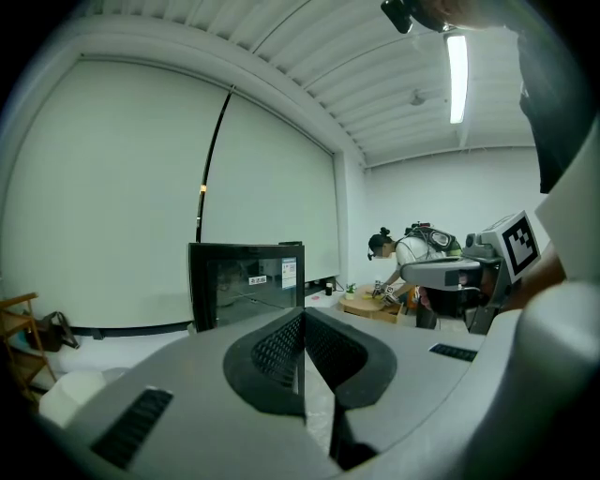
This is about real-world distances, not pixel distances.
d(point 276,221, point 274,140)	89.3 cm
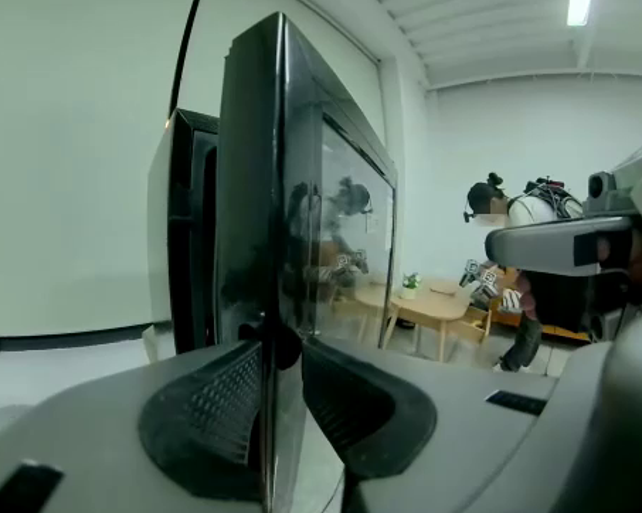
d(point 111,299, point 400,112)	238.5 cm
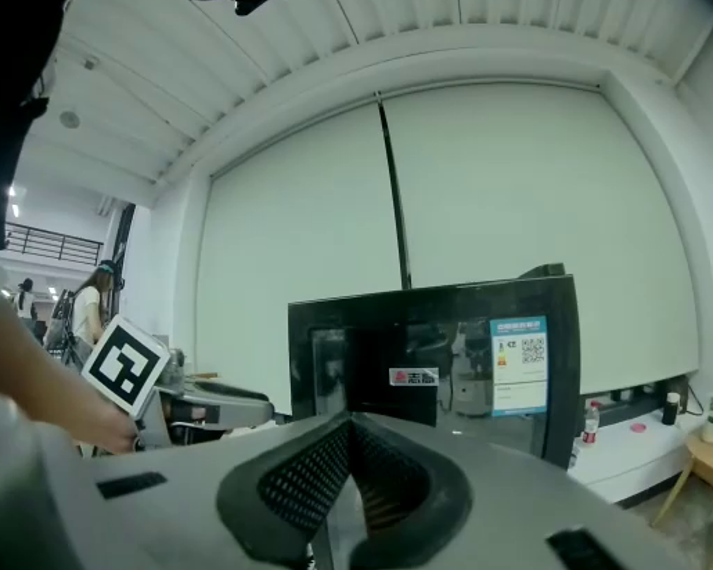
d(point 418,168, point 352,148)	45.0 cm
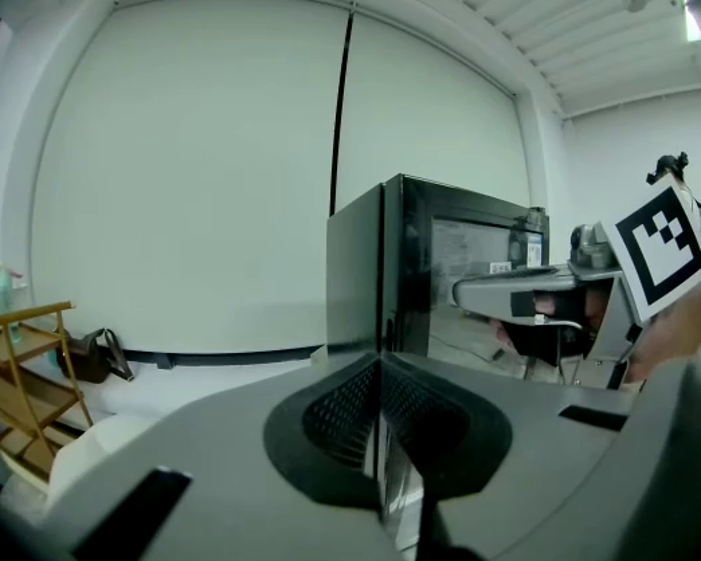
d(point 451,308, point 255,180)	85.9 cm
